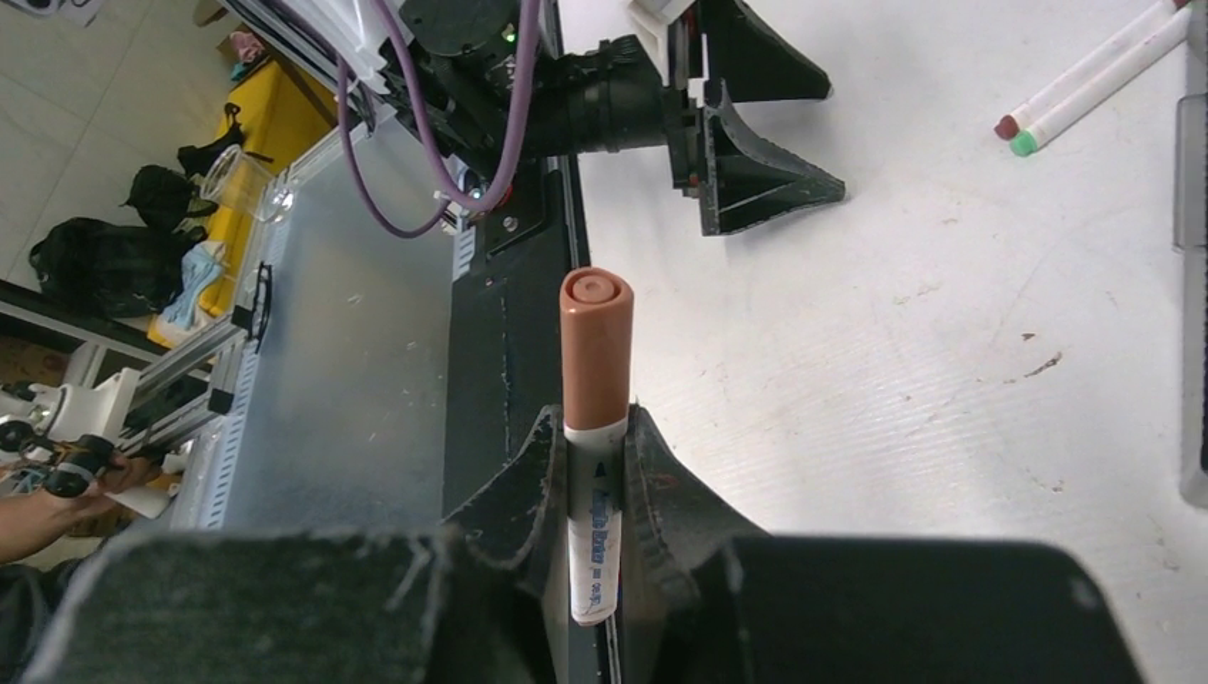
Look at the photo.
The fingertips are 20.6 centimetres off the table.
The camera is 32.2 centimetres above the table.
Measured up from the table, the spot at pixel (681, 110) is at 10.7 centimetres.
